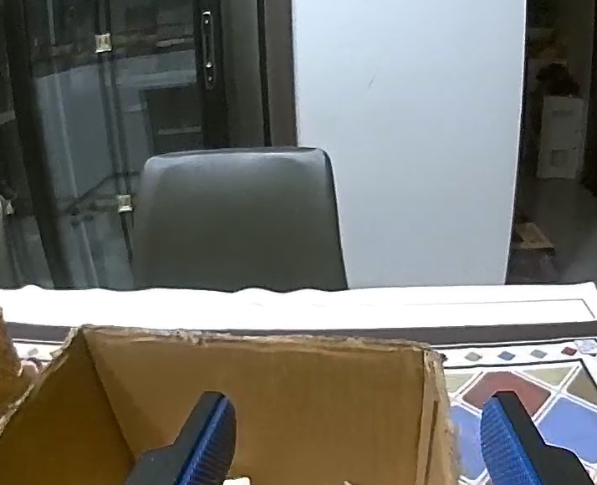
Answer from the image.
### How far away from the viewer does the spot at (63, 333) sit (centimetres)?
60 centimeters.

### How far away from the viewer does the spot at (340, 403) sit (centimetres)?
31 centimeters.

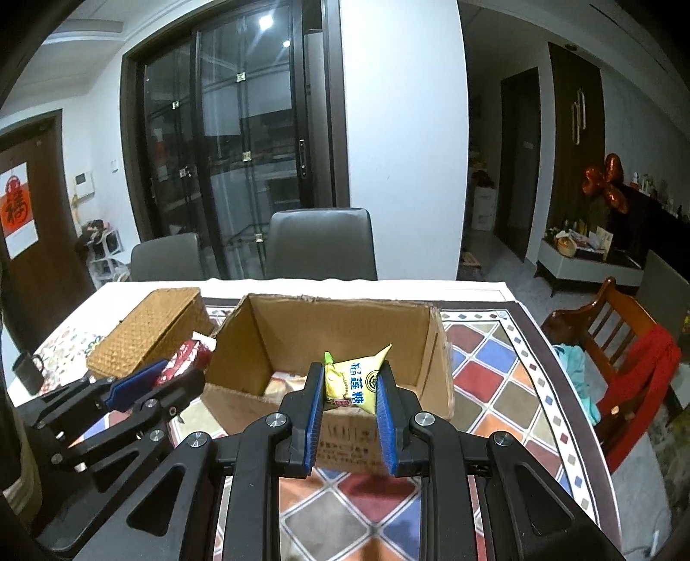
### How far away from the viewer does the spot at (207, 415) sit (centimetres)?
33 centimeters.

### How far away from the viewer does the spot at (141, 170) sit (centimetres)?
133 centimeters.

